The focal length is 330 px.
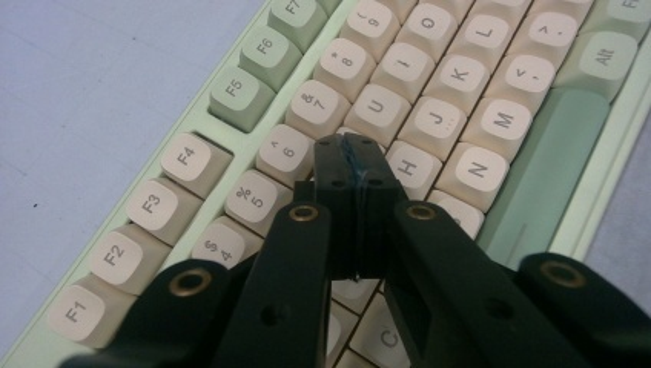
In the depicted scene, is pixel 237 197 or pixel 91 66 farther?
pixel 91 66

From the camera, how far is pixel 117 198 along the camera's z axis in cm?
15.5

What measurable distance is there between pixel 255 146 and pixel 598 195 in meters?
0.112

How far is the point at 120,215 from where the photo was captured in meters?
0.113

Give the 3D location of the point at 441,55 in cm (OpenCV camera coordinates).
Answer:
(4.1, -4.6, 11.9)

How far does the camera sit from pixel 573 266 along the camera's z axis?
0.063 metres

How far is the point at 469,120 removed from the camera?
0.373 ft

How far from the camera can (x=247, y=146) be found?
0.118m

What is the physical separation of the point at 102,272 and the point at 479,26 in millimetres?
149

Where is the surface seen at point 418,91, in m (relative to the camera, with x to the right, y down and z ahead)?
(0.032, -0.032, 0.116)

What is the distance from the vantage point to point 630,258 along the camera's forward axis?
0.374ft

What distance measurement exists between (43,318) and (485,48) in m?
0.174

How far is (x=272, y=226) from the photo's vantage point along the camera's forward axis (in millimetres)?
73

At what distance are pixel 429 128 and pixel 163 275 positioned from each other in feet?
0.282

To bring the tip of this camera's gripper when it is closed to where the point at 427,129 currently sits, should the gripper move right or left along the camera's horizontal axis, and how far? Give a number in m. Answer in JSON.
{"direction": "right", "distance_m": 0.028}

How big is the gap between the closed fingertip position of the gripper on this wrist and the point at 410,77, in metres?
0.041

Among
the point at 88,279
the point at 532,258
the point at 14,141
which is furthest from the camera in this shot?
the point at 14,141

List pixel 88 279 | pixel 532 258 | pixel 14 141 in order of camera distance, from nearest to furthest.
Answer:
pixel 532 258 → pixel 88 279 → pixel 14 141

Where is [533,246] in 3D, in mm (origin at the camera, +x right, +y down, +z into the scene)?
(59, 18, 94)

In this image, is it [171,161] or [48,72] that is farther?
[48,72]

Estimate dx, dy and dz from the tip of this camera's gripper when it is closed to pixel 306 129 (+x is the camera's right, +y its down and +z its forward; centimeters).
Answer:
(-1.1, -1.4, 0.4)

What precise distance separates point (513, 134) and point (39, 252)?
0.664 ft

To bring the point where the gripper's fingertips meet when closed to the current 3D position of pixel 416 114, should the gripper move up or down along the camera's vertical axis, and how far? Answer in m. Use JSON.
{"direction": "up", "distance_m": 0.019}

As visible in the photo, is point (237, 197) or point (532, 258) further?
point (237, 197)

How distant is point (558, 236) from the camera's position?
100 mm

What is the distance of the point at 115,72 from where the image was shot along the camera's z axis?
6.99 inches
